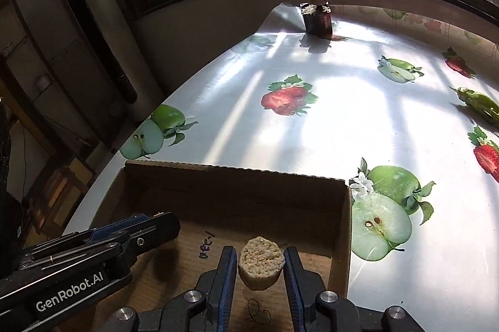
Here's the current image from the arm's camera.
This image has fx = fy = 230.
* **the small jar depth (from camera):** 325 millimetres.
* **width of the similar pale chunk at (261, 261) in scene:** 22 millimetres.
* **depth at the similar pale chunk at (261, 261):** 112 millimetres.
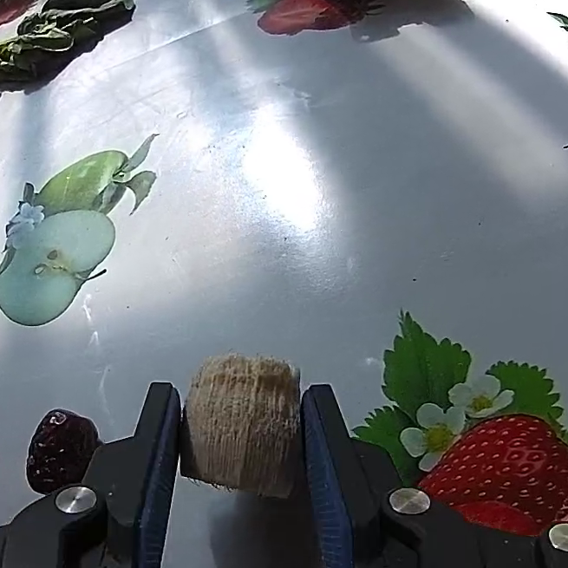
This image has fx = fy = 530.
* **the beige chunk at (244, 402) depth (from camera):** 109 millimetres.
* **width of the beige chunk at (244, 402) in scene:** 24 millimetres.
